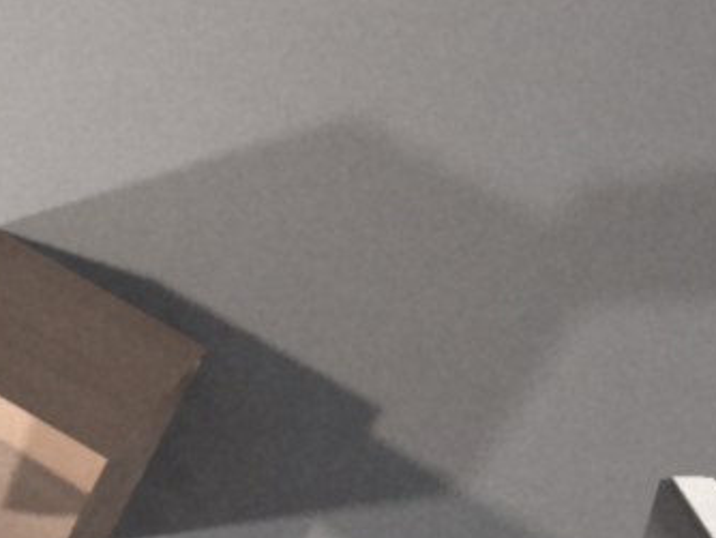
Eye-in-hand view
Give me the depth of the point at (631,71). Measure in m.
0.117 m
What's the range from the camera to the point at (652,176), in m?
0.120 m
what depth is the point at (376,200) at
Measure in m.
0.124 m
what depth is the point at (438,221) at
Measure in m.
0.124 m
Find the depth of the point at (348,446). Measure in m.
0.132 m
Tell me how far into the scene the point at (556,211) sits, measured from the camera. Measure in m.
0.122 m
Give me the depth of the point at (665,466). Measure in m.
0.129 m
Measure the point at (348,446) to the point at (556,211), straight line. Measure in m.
0.053 m
